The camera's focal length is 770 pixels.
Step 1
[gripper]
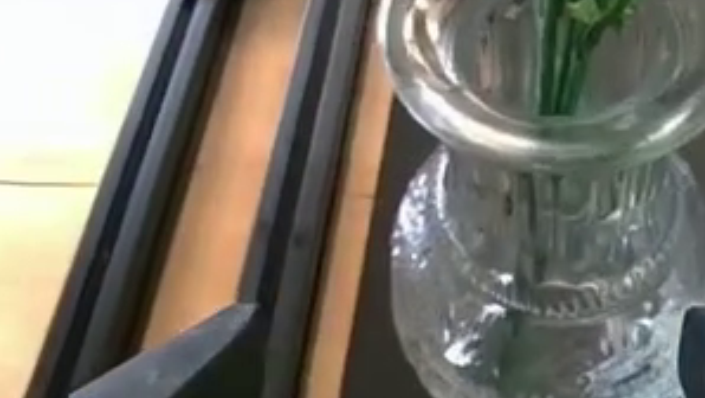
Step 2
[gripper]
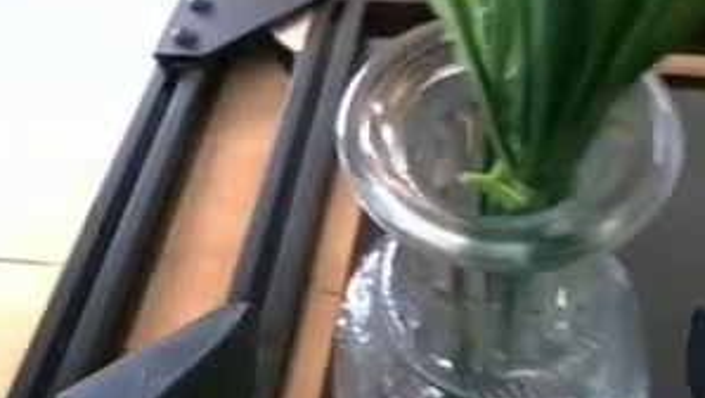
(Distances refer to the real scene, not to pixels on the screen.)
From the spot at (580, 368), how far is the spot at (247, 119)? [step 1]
Approx. 166mm
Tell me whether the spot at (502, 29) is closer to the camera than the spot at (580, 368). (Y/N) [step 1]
Y
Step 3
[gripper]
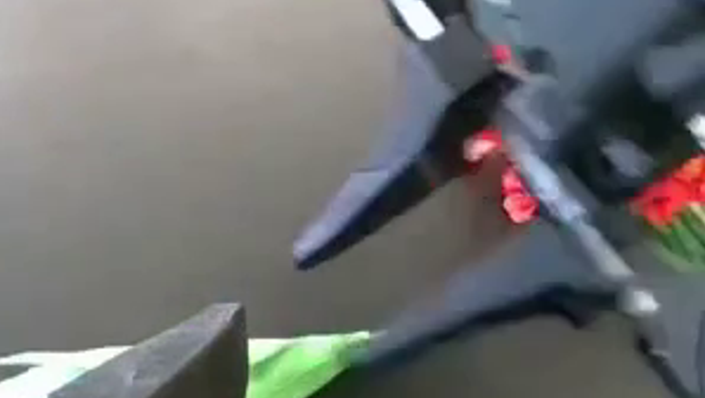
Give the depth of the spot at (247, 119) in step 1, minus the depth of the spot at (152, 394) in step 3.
197mm
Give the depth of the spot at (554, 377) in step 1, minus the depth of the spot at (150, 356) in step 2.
57mm
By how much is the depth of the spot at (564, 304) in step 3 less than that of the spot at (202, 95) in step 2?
81mm
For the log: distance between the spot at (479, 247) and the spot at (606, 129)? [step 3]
Approx. 147mm
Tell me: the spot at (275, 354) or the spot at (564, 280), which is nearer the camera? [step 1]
The spot at (564, 280)
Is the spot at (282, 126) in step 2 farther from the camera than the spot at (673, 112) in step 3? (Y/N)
Y
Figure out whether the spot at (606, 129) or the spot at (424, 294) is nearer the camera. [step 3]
The spot at (606, 129)
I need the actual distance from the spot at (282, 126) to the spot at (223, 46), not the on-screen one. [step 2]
Approx. 47mm
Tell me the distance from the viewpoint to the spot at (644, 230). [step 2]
Approx. 257mm
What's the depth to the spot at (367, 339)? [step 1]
Approx. 228mm
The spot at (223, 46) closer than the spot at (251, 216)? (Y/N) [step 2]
N
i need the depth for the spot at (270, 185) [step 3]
Approx. 307mm
